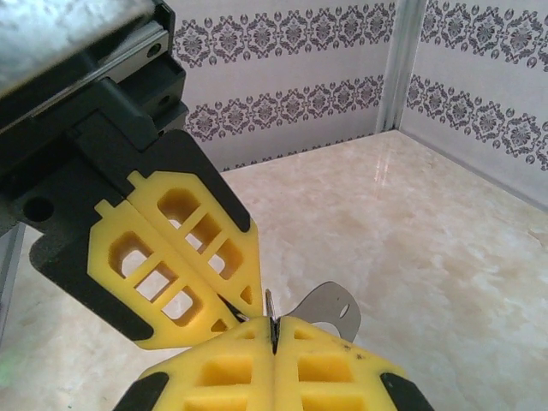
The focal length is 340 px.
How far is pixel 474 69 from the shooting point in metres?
0.577

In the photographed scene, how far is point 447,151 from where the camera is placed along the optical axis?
2.195 feet

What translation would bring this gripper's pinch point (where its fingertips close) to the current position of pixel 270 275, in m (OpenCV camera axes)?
(-0.006, 0.045, 0.317)

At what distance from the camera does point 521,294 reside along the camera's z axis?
14.81 inches

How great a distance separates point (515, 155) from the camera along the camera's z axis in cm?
55.1

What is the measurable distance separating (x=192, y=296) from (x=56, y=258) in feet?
0.128

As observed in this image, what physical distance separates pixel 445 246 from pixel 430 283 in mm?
76

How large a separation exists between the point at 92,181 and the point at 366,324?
0.328 m

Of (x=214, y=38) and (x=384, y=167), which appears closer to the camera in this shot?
(x=214, y=38)

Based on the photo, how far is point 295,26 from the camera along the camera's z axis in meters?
0.586

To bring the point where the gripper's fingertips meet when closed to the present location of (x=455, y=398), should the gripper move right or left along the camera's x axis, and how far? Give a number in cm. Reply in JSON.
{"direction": "right", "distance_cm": 15.8}

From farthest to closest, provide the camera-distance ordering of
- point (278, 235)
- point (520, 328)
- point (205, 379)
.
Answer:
point (278, 235), point (520, 328), point (205, 379)

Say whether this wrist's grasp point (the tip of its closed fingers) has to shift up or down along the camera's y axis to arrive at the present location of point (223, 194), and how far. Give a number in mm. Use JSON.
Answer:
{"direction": "up", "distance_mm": 40}

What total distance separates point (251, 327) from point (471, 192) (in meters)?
0.560

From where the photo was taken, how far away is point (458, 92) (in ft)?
2.019

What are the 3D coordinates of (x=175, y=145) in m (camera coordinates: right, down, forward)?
(-0.028, -0.018, 0.096)

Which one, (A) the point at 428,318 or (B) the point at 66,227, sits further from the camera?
(A) the point at 428,318

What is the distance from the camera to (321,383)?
0.060 m

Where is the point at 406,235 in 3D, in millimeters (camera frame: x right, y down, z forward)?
(181, 35, 460)

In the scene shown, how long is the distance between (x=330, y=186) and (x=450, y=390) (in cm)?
33.8

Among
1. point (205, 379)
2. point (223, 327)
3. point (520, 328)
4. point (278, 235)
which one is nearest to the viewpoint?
point (205, 379)

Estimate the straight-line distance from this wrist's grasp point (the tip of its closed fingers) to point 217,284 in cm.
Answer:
2.5

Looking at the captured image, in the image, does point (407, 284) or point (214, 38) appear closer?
point (407, 284)

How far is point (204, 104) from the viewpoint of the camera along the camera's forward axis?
0.594 meters

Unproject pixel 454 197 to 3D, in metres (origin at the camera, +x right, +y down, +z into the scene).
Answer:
(0.283, -0.018, 0.526)

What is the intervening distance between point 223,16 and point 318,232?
0.371 metres

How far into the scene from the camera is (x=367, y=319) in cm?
35.6
